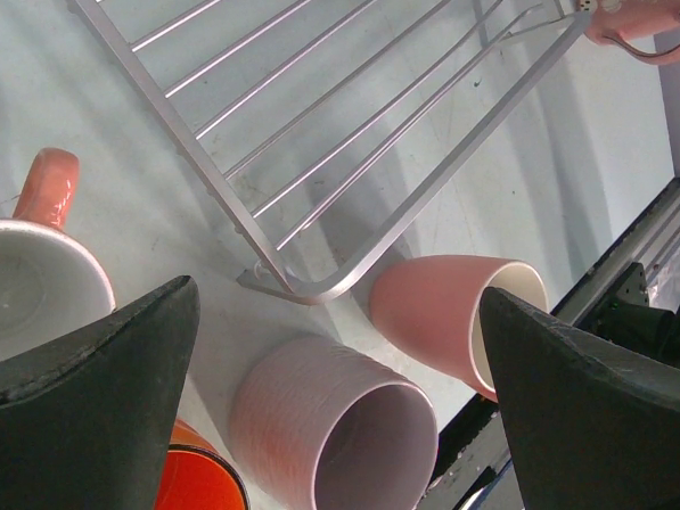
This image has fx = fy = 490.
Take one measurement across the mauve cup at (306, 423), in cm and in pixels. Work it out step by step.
Real size ≈ 12.3 cm
Opposite edges: (230, 423), (435, 423)
Size in the image = 435 - 230 = 205 px
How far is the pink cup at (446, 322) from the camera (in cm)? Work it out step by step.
Real size ≈ 7.8 cm
Opposite edges: (424, 363), (482, 257)
Size in the image = sqrt((482 - 424)^2 + (363 - 257)^2) = 121 px
Distance from the camera = focal length * real size / size in the image = 490 * 7.8 / 121 = 31.6 cm
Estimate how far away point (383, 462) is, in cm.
31.0
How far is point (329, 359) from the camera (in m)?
0.288
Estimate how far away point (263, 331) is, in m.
0.313
